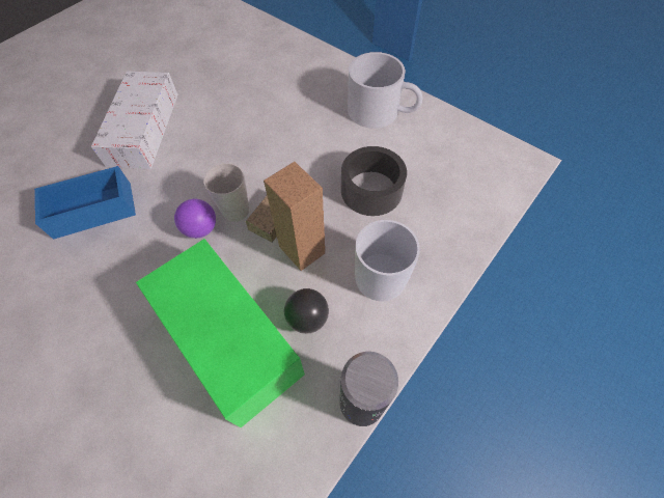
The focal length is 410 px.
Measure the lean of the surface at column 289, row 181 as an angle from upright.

90°

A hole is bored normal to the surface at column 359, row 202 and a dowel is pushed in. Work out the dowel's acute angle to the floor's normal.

90°

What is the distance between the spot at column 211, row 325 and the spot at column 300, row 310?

10.3 centimetres

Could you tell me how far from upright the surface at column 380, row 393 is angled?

90°

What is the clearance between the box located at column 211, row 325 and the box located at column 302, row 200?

8.4 centimetres

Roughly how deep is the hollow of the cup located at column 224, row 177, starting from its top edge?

7.5 centimetres

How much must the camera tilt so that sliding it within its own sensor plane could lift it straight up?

60°

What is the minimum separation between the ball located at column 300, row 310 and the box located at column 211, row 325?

2.0 centimetres

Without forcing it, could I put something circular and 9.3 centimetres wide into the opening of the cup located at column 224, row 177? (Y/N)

N

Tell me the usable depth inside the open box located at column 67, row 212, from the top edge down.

3.7 centimetres

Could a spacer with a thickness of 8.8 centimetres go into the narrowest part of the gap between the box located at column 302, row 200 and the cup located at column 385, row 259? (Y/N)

N

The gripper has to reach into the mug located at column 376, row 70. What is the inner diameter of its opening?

8.3 centimetres

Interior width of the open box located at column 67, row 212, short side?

5.5 centimetres

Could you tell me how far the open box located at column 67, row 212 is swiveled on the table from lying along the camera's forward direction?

70°

